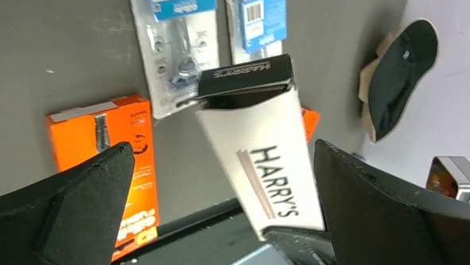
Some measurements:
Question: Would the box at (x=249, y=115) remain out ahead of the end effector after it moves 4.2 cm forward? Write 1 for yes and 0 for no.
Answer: 0

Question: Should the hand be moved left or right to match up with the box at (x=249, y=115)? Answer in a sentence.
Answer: To reach the box at (x=249, y=115), the hand has to go right.

